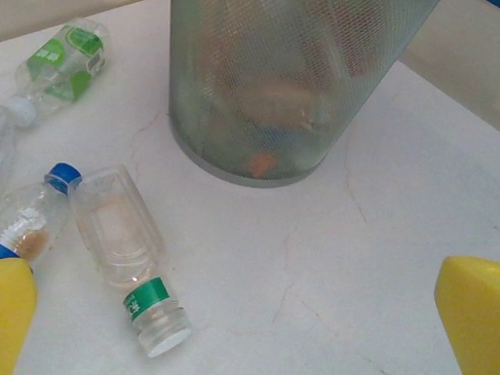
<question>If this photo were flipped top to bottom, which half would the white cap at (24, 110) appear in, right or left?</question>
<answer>Left</answer>
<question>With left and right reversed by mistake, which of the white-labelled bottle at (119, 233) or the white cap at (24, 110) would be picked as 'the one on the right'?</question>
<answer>The white cap</answer>
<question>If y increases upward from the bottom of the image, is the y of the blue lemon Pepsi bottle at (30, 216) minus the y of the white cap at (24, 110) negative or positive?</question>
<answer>Negative</answer>
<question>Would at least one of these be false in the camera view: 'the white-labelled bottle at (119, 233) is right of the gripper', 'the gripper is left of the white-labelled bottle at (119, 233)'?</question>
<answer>Yes</answer>
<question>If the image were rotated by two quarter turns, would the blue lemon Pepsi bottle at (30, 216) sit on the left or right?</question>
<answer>Right</answer>
